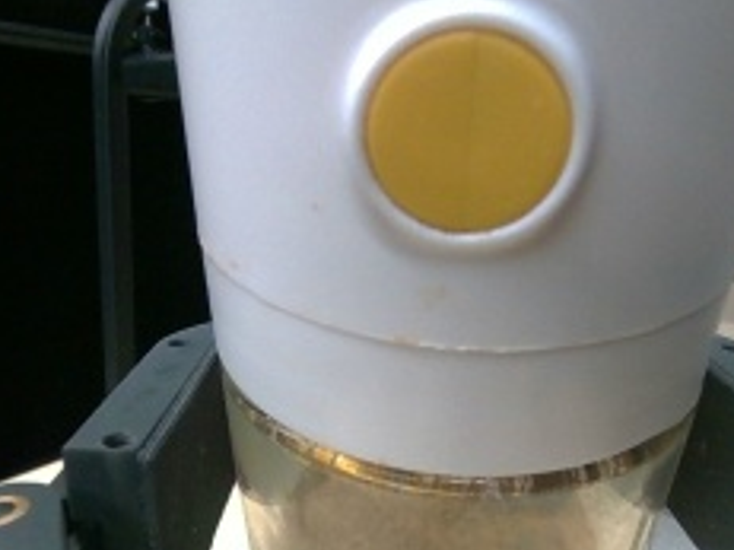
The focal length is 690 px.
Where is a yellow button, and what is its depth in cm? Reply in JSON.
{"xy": [465, 128], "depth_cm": 4.9}
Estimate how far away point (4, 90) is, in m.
1.125
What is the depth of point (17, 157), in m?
1.159
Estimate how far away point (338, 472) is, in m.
0.067
